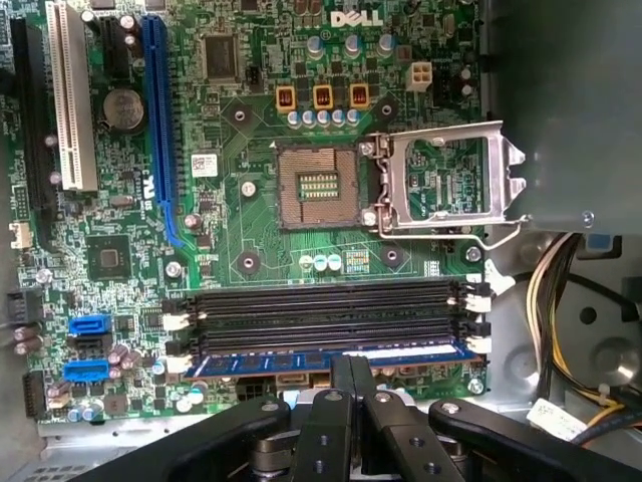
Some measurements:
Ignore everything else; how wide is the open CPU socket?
54 mm.
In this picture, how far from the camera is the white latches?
196 mm.
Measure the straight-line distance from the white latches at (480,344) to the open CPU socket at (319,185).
114 mm.
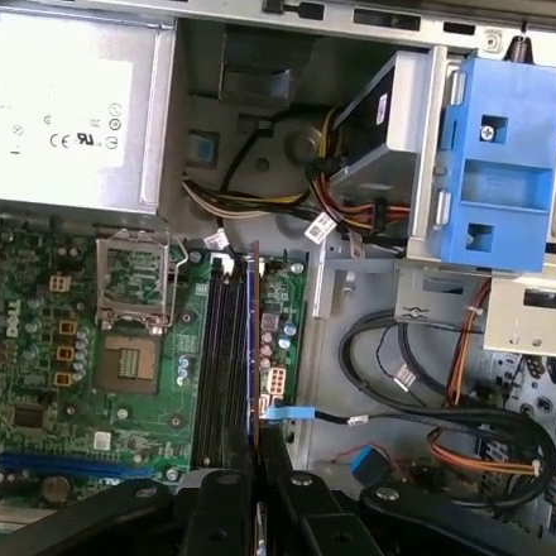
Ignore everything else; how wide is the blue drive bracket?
46 mm.
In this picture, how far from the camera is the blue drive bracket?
199 mm.
